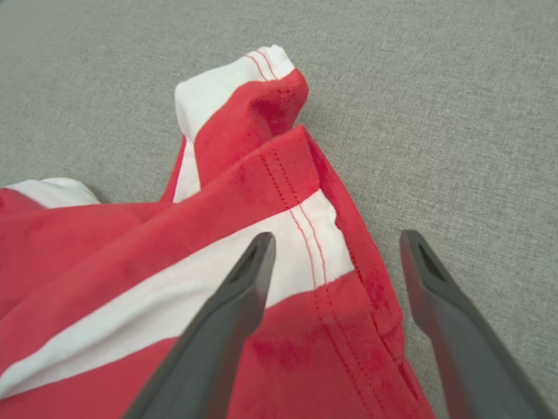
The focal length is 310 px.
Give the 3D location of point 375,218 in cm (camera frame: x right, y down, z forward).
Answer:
(4.8, 0.4, 15.1)

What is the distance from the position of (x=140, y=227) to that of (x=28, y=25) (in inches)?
14.98

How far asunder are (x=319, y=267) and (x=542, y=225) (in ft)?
0.340

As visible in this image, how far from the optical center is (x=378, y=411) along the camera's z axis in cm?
10.9

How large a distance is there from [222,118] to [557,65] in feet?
0.601

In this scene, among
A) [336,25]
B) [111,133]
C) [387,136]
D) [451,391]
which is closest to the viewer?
[451,391]

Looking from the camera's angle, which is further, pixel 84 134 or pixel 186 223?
pixel 84 134

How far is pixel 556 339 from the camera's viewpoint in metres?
0.108

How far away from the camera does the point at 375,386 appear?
0.368 ft

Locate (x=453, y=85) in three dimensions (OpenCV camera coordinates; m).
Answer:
(0.099, -0.071, 0.166)

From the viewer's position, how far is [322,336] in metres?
0.116

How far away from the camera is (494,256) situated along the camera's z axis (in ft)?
0.415

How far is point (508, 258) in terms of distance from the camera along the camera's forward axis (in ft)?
0.408

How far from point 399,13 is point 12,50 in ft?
1.300

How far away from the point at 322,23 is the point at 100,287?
21.1 centimetres

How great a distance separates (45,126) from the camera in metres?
0.279

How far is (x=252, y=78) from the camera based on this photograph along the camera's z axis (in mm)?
153

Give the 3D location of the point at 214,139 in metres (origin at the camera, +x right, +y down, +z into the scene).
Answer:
(-0.027, -0.031, 0.144)

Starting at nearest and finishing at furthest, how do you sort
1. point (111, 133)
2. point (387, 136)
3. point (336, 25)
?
point (387, 136) → point (336, 25) → point (111, 133)

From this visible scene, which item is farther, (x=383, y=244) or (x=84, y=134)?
(x=84, y=134)

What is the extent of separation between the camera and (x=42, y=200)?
7.63 inches

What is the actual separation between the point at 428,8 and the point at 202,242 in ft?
0.689

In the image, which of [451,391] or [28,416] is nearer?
[451,391]
